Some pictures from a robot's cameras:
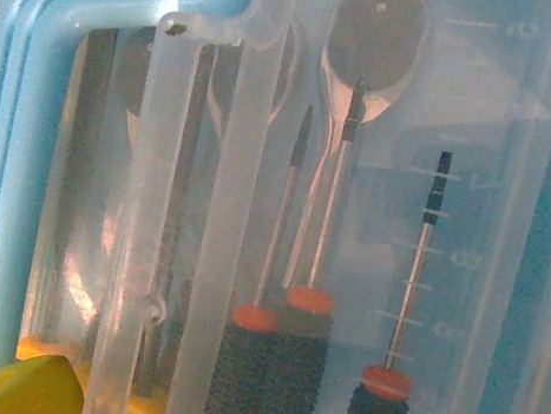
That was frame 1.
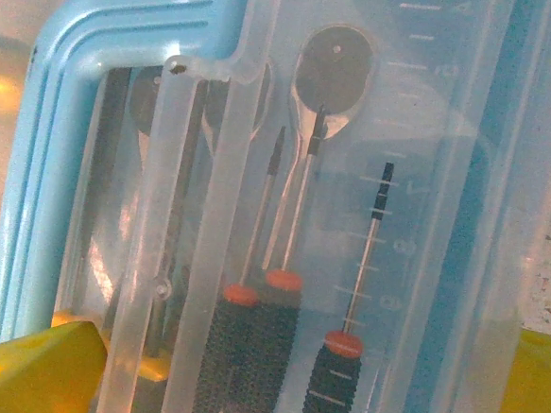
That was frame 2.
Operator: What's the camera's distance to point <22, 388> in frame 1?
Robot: 3.2 in
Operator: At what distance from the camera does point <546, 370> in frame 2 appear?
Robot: 2.6 in
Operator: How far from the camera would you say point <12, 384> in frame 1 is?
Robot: 3.2 in
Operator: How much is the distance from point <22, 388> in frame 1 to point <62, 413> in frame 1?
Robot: 0.6 in
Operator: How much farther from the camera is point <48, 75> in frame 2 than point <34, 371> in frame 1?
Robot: 0.8 in
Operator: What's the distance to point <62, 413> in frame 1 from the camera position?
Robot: 3.6 in
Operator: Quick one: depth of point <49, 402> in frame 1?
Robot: 3.4 in
